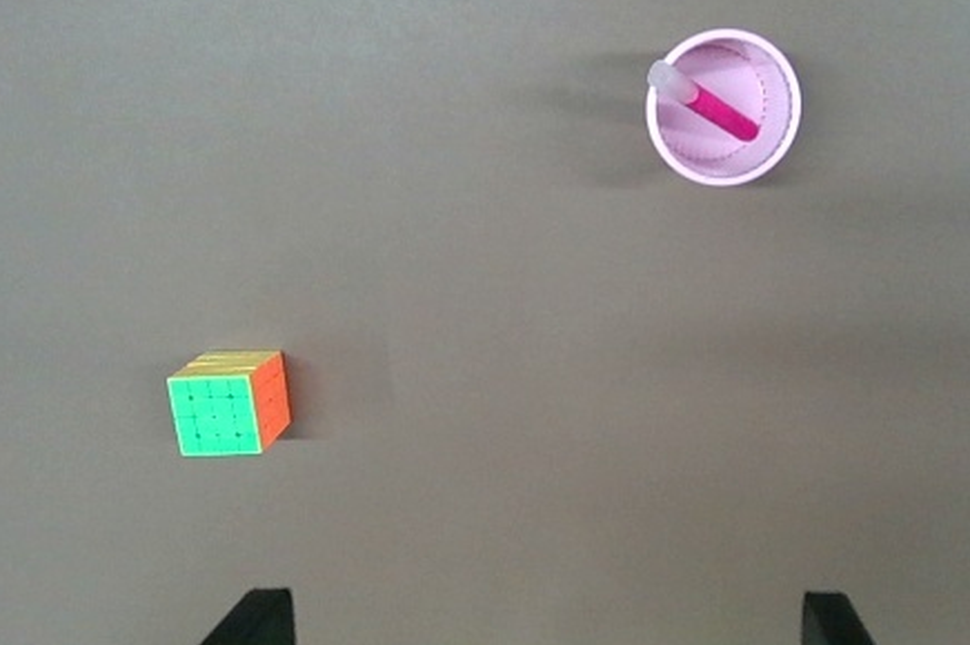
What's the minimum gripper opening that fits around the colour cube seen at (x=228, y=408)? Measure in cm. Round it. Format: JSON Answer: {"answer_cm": 8}
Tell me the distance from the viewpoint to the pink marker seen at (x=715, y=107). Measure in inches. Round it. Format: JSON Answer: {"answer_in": 21}
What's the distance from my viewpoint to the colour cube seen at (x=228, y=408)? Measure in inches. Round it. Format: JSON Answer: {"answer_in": 24}
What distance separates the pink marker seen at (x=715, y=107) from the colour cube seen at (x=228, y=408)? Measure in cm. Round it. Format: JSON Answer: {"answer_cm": 39}
